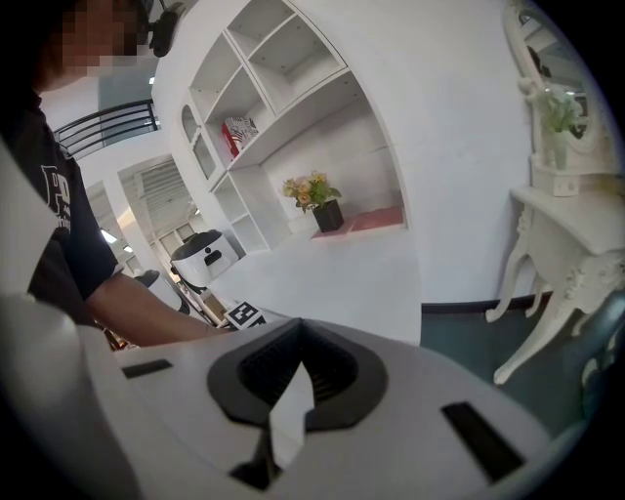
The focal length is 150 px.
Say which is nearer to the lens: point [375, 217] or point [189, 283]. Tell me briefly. Point [375, 217] is closer.
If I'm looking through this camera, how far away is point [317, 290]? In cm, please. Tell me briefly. Roughly 37.4 centimeters from the viewpoint.
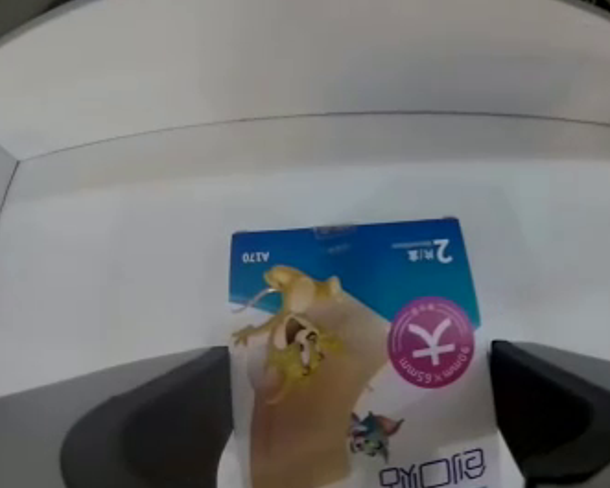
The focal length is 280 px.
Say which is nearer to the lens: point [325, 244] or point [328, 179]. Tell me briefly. Point [325, 244] is closer.
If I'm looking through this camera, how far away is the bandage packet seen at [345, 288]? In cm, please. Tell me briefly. Roughly 9.6 centimeters from the viewpoint.
